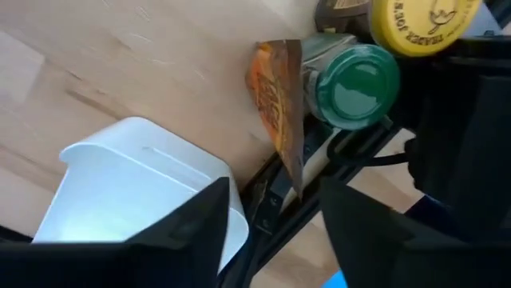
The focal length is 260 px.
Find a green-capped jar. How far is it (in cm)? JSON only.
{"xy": [355, 84], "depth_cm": 12.8}
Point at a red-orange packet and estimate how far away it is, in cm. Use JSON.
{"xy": [277, 100], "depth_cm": 15.0}
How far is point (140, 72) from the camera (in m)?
0.220
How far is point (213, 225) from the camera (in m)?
0.065
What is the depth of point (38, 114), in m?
0.227
